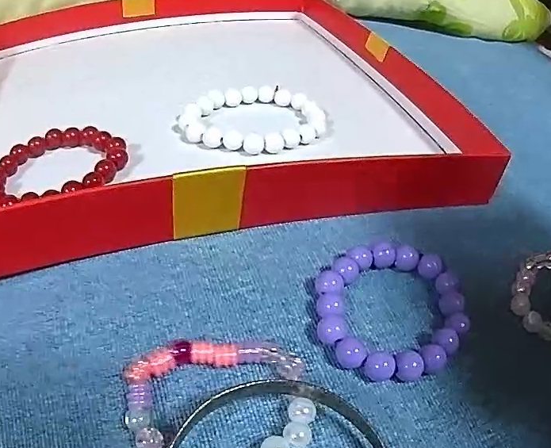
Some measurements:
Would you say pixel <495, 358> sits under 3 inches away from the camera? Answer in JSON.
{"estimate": false}

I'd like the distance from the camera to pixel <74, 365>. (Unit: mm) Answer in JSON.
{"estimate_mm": 135}

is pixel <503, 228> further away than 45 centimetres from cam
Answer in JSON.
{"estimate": false}

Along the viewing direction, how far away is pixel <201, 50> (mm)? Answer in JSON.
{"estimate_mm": 319}

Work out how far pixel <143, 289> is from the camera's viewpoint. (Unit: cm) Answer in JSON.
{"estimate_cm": 16.0}

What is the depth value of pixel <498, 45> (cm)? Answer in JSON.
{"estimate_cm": 49.1}

